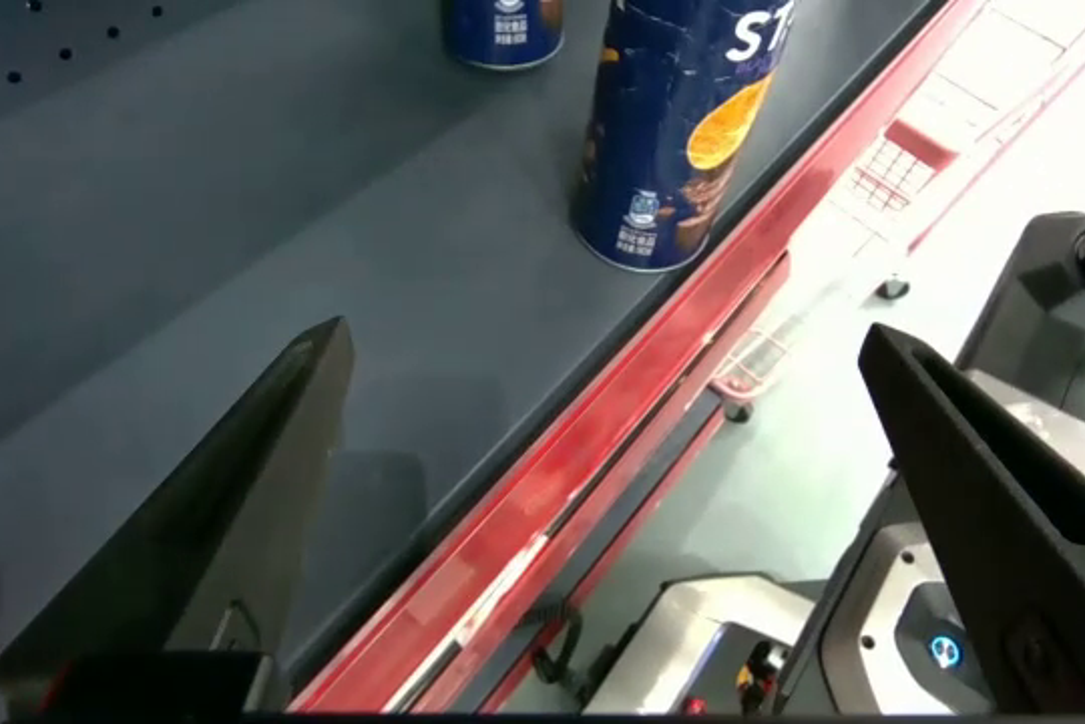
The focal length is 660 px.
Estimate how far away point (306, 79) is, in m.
0.35
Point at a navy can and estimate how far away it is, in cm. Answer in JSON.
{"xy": [690, 49], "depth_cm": 22.3}
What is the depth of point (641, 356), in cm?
29.6
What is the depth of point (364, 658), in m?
0.22
